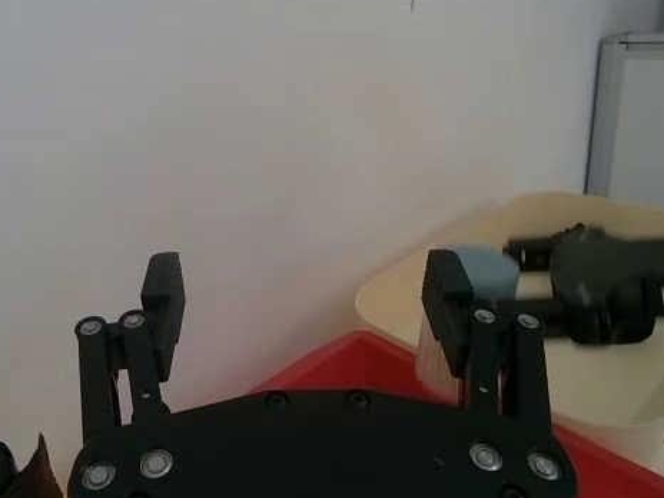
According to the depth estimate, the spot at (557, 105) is 879 mm from the camera.
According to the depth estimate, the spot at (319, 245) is 521 mm from the camera.
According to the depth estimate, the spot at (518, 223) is 745 mm from the camera.
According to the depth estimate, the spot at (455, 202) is 702 mm from the camera.
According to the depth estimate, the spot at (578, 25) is 876 mm from the camera.
